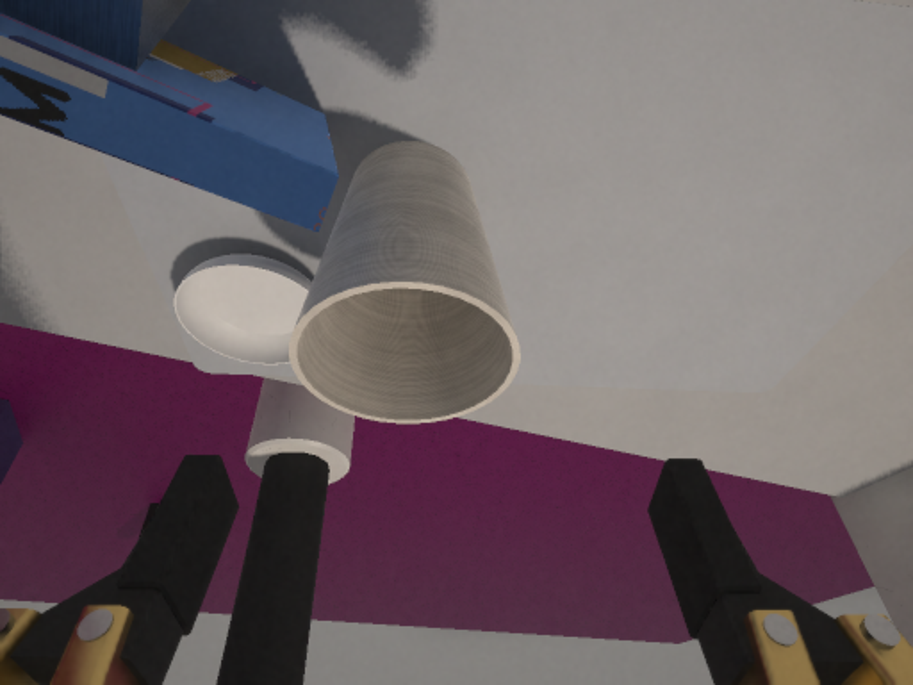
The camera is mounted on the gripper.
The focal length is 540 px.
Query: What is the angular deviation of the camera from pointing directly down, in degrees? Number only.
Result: 50
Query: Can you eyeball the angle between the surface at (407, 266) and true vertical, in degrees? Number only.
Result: 7
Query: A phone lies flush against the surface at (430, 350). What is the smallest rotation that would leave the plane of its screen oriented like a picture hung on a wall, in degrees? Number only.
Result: 7
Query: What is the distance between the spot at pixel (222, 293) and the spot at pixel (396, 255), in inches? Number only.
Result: 7.2
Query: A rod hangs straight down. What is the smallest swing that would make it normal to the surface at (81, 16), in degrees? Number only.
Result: 0
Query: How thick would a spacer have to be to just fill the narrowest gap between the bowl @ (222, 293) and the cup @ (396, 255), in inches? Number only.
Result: 1.6
